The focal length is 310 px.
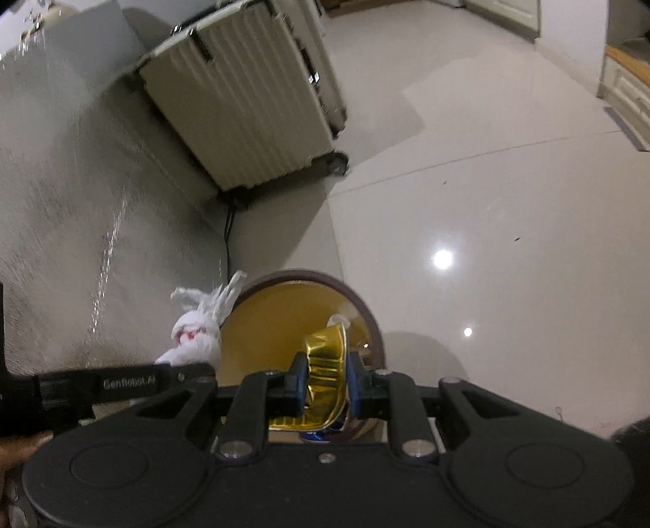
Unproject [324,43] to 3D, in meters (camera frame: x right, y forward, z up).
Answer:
(-0.004, 0.751, 0.650)

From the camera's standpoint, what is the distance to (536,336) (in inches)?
19.17

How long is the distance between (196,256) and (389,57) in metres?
1.248

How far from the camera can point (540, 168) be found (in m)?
0.665

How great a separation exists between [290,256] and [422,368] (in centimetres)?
40.9

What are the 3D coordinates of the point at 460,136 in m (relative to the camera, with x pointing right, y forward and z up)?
(0.395, 0.803, 0.380)

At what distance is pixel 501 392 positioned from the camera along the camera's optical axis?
46.3cm

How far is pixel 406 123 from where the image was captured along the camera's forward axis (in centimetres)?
90.3

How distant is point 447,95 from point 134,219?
3.386ft

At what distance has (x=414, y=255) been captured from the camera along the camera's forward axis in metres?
0.663

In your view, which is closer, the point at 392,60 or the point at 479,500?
the point at 479,500

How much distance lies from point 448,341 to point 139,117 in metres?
0.792

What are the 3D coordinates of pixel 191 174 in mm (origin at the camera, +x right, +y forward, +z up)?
(-343, 729, 233)

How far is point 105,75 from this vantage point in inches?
16.68

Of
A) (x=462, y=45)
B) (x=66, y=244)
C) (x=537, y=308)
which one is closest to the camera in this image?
(x=66, y=244)

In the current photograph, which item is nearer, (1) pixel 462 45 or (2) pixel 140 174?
(2) pixel 140 174

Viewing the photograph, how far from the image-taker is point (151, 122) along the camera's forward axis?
585 millimetres

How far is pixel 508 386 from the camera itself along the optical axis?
0.463 meters

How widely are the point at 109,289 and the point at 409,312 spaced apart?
1.767 feet

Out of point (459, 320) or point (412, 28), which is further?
point (412, 28)

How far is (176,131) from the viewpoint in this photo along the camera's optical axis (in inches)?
26.12

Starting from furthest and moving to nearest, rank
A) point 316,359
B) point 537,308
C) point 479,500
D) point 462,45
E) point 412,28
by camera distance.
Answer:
point 412,28
point 462,45
point 537,308
point 316,359
point 479,500

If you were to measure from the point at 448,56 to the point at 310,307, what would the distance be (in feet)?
4.336
